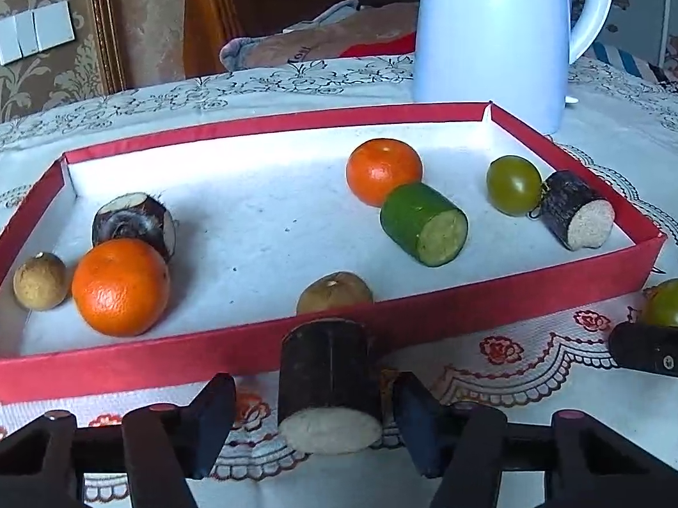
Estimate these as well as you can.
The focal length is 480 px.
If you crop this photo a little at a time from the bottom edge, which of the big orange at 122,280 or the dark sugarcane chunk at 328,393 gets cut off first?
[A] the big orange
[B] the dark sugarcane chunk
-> B
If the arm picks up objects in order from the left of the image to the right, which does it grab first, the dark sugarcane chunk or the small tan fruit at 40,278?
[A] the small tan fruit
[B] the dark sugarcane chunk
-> A
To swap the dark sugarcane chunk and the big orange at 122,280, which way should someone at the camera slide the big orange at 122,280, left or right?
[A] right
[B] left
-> A
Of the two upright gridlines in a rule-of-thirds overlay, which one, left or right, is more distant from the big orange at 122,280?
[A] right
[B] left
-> A
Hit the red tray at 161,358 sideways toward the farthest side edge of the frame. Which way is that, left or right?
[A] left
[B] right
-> B
